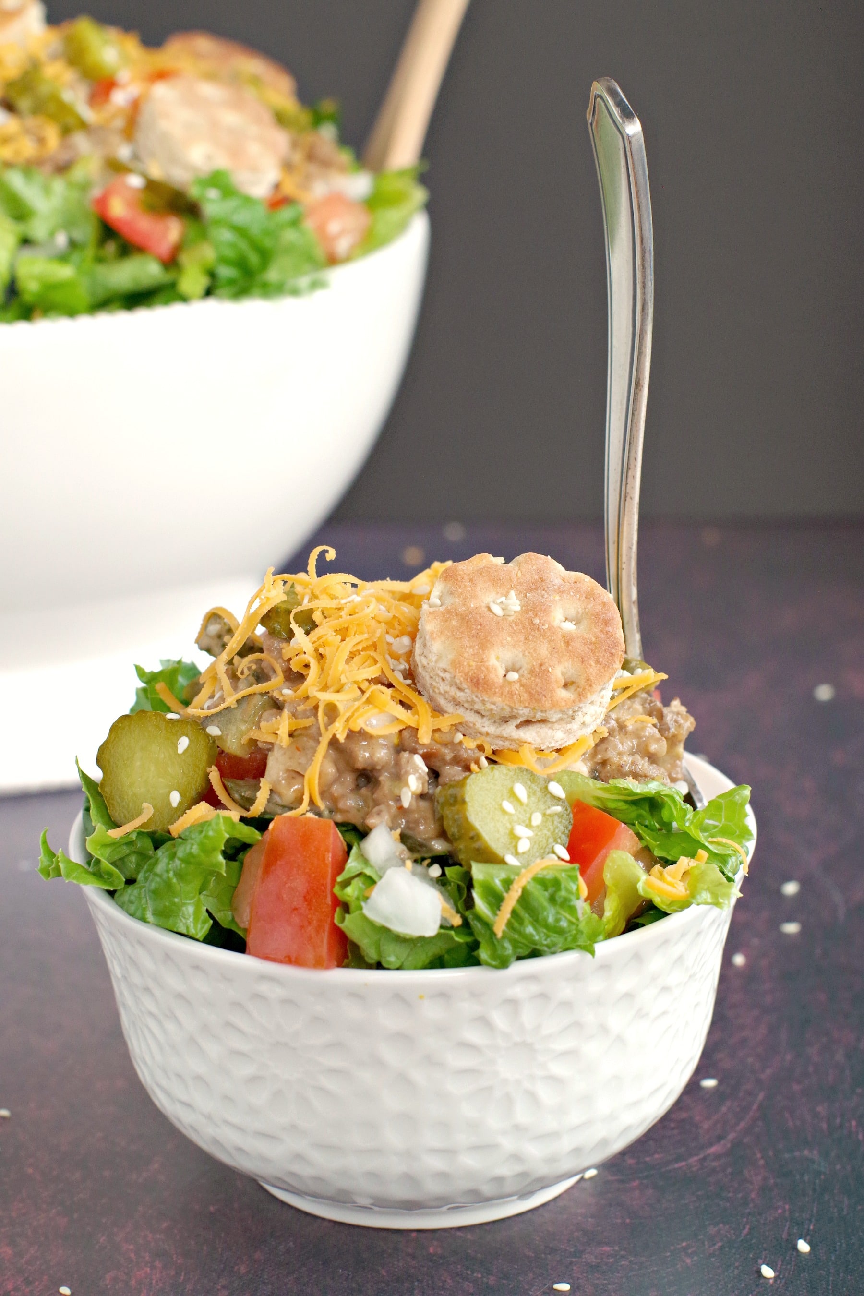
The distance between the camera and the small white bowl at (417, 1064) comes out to 389 millimeters.
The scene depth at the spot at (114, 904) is 407 millimeters.
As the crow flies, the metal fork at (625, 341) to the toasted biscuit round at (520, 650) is 76 millimeters.
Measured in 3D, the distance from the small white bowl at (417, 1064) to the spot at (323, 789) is 53 millimeters.
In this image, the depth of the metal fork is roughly 440 millimeters.
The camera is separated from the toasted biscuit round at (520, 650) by 400 millimeters.
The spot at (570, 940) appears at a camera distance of 385 millimeters.
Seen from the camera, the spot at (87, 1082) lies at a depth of 484 millimeters.
